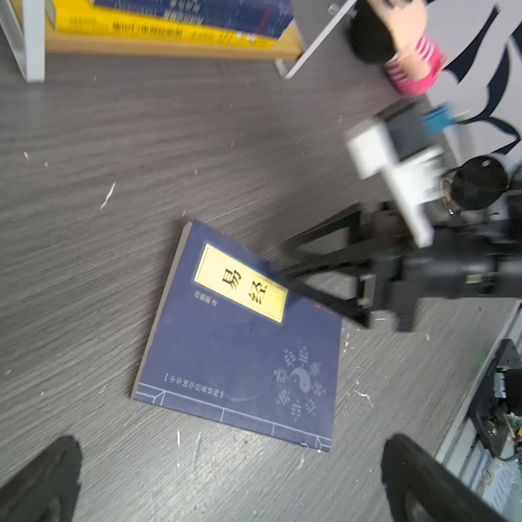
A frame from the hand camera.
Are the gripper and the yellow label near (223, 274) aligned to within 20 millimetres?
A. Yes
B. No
B.
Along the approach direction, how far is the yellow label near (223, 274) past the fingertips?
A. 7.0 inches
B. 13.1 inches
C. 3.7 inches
A.
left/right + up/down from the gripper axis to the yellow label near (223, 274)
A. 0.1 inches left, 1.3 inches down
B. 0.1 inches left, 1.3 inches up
A.
